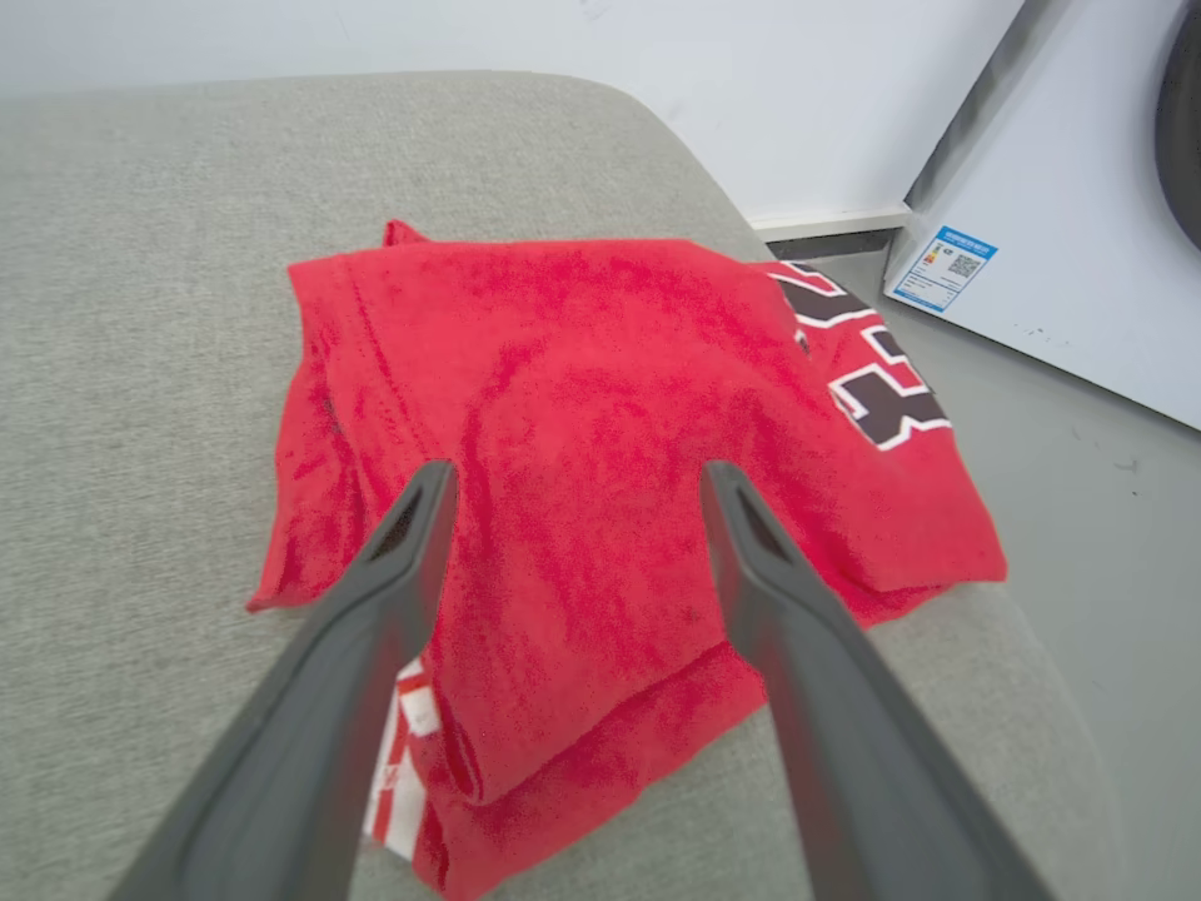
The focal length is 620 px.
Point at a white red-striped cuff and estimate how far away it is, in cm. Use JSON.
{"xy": [402, 765], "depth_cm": 14.3}
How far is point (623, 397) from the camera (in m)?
0.164
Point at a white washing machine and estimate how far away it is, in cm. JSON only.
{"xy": [1146, 225], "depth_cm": 72.5}
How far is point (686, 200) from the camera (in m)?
0.322
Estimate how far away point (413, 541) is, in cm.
8.8
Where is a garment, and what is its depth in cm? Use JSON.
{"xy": [586, 414], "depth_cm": 16.2}
